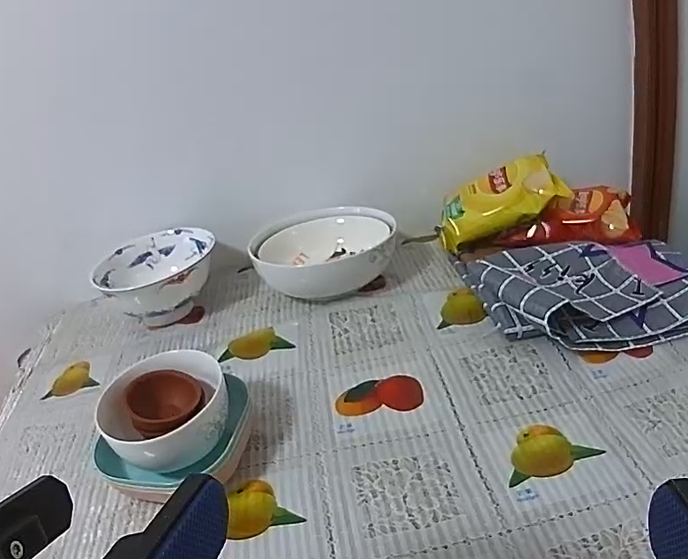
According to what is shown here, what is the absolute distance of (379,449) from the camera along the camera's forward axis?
0.445 metres

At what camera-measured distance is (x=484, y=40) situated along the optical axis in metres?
0.723

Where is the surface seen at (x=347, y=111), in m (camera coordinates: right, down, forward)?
(0.000, -0.240, 0.755)

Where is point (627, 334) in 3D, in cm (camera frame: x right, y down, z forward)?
(28.6, 5.3, 49.7)

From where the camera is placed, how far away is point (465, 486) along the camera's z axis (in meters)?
0.389

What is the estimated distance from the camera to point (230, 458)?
424 mm

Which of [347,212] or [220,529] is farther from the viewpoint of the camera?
[347,212]

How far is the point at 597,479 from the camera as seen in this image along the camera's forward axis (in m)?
0.366

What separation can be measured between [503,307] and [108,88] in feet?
2.012

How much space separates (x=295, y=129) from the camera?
29.82 inches

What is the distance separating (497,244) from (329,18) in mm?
396

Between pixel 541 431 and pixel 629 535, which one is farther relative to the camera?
pixel 541 431

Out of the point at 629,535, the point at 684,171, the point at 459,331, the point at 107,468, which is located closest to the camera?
the point at 629,535

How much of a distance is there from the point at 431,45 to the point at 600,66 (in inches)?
10.82

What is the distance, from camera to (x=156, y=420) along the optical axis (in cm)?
45.9

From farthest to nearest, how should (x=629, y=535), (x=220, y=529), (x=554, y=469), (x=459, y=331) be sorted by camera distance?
1. (x=459, y=331)
2. (x=554, y=469)
3. (x=629, y=535)
4. (x=220, y=529)

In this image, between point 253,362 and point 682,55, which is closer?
point 253,362

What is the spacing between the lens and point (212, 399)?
1.379 feet

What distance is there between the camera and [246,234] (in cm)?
81.3

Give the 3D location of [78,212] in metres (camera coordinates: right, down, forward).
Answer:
(-0.413, -0.108, 0.766)

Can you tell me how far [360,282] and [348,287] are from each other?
16 mm

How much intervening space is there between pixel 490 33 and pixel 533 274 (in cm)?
37.9

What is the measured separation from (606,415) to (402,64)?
0.546 m
